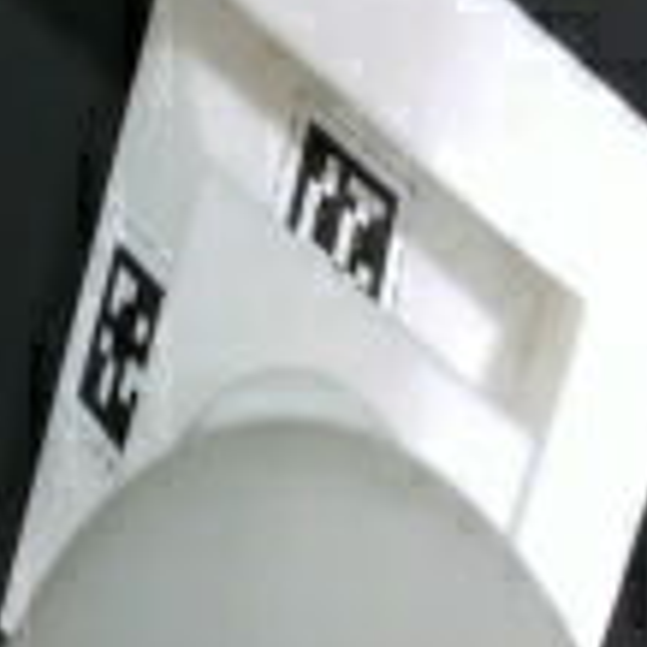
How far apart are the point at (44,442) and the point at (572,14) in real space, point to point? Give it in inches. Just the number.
4.8

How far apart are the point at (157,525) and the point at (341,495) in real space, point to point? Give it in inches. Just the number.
0.5

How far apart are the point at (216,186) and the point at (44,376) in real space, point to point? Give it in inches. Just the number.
3.0

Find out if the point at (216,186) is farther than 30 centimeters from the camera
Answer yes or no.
No.

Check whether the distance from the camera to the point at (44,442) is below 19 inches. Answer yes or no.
Yes.

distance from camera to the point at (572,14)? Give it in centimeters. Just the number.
20.1

